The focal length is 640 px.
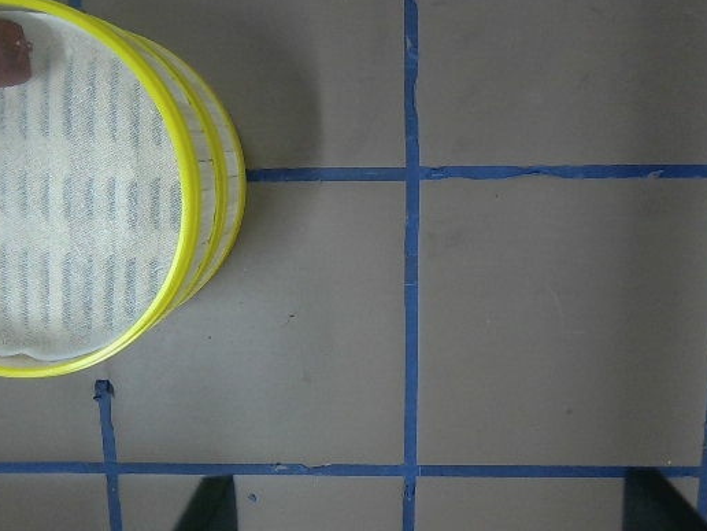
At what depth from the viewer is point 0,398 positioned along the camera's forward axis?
20.70 inches

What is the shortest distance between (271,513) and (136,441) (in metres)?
0.125

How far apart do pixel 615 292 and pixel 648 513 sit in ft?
1.220

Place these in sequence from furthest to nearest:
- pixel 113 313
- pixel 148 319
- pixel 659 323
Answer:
pixel 659 323 > pixel 113 313 > pixel 148 319

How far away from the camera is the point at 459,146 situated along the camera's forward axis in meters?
0.462

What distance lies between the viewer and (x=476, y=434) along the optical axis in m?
0.504

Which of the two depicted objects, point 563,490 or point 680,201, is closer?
point 680,201

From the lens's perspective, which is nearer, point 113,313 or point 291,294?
point 113,313

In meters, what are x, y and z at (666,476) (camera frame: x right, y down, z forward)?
(0.249, 0.168, 0.500)

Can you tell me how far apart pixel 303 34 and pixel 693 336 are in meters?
0.368

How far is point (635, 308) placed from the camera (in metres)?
0.476

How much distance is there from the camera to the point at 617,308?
477 millimetres

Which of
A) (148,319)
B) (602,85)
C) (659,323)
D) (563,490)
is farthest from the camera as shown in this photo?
(563,490)

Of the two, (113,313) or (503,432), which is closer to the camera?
(113,313)

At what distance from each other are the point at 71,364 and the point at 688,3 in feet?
1.536

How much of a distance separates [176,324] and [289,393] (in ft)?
0.340

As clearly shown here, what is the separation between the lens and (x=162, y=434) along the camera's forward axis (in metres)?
0.522

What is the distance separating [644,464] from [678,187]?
0.719 feet

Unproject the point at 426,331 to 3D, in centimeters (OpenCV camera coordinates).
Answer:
(5.7, 5.1, 49.1)

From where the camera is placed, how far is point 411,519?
521 mm

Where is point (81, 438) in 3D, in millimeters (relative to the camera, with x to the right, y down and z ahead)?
(-220, 140, 528)

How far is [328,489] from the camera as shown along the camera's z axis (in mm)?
521

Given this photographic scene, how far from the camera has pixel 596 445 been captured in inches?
19.63
